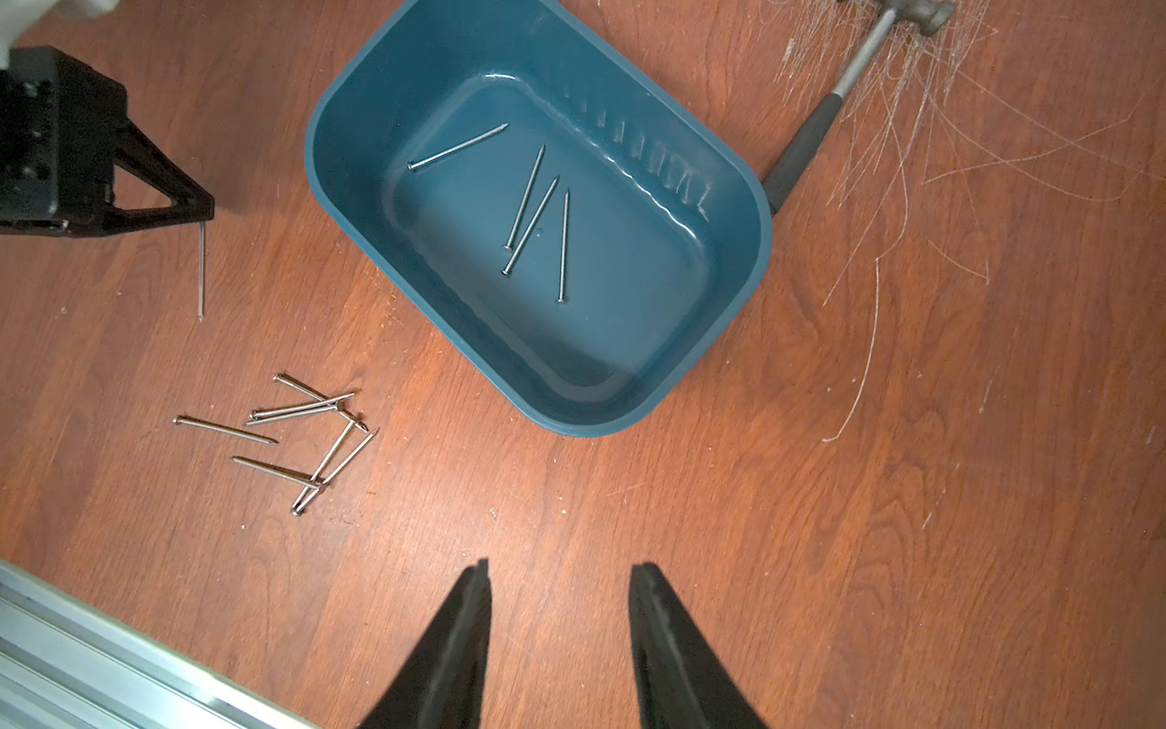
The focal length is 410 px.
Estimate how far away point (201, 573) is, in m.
0.273
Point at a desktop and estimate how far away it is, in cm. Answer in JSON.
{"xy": [820, 505], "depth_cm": 24.8}
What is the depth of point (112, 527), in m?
0.279
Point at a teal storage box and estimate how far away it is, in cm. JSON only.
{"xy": [745, 251], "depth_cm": 21.5}
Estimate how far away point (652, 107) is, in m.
0.218
